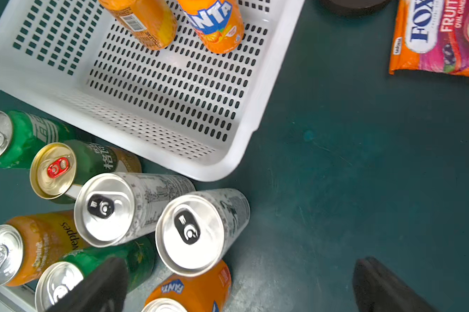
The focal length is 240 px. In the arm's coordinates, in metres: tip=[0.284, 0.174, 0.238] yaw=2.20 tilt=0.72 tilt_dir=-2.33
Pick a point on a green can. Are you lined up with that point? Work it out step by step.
Green can: at (8, 135)
Where the gripper would land if it went straight down: (263, 223)
Offset right in the picture ~ -0.276 m
Offset up in the picture ~ 0.090 m
Picture right, in the arm's axes = (cos(yaw), sin(yaw)) = (cos(2.20), sin(2.20)) = (-0.589, 0.808)
Picture up, in the arm's axes = (-sin(yaw), cos(yaw)) = (-0.808, -0.589)
Move = offset right * picture right + offset up * picture up = -0.276 * (-0.589, 0.808) + 0.090 * (-0.808, -0.589) = (0.090, -0.276) m
Target = tip + move = (0.284, 0.174) + (0.090, -0.276) = (0.374, -0.102) m
Length of the move = sqrt(0.090**2 + (-0.276)**2) = 0.290 m
Lined up (within 0.02 m)? 0.290 >= 0.02, so no
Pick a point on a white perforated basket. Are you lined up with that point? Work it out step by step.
White perforated basket: at (175, 103)
Where the gripper would land if it went straight down: (263, 223)
Offset right in the picture ~ -0.129 m
Offset up in the picture ~ 0.161 m
Picture right, in the arm's axes = (cos(yaw), sin(yaw)) = (cos(2.20), sin(2.20)) = (-0.589, 0.808)
Picture up, in the arm's axes = (-sin(yaw), cos(yaw)) = (-0.808, -0.589)
Move = offset right * picture right + offset up * picture up = -0.129 * (-0.589, 0.808) + 0.161 * (-0.808, -0.589) = (-0.054, -0.199) m
Target = tip + move = (0.284, 0.174) + (-0.054, -0.199) = (0.230, -0.025) m
Length of the move = sqrt((-0.054)**2 + (-0.199)**2) = 0.206 m
Lined up (within 0.02 m)? 0.206 >= 0.02, so no
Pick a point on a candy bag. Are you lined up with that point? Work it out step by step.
Candy bag: at (464, 21)
Where the gripper would land if it went straight down: (263, 223)
Offset right in the picture ~ 0.250 m
Offset up in the picture ~ 0.226 m
Picture right, in the arm's axes = (cos(yaw), sin(yaw)) = (cos(2.20), sin(2.20)) = (-0.589, 0.808)
Picture up, in the arm's axes = (-sin(yaw), cos(yaw)) = (-0.808, -0.589)
Move = offset right * picture right + offset up * picture up = 0.250 * (-0.589, 0.808) + 0.226 * (-0.808, -0.589) = (-0.330, 0.069) m
Target = tip + move = (0.284, 0.174) + (-0.330, 0.069) = (-0.046, 0.243) m
Length of the move = sqrt((-0.330)**2 + 0.069**2) = 0.337 m
Lined up (within 0.02 m)? 0.337 >= 0.02, so no
